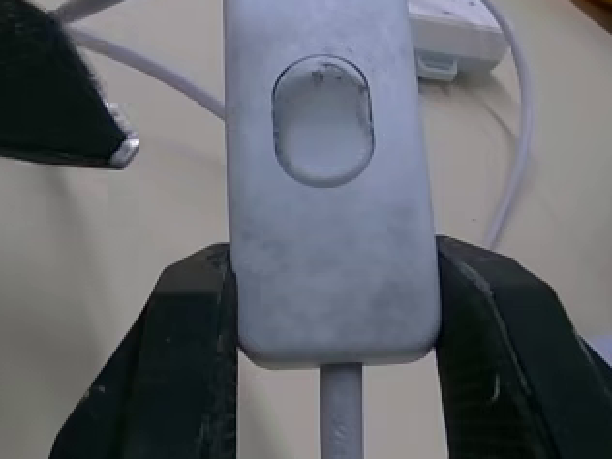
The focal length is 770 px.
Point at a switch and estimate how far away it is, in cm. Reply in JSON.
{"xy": [314, 148], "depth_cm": 9.3}
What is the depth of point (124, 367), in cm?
7.2
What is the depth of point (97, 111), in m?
0.125
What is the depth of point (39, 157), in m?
0.125
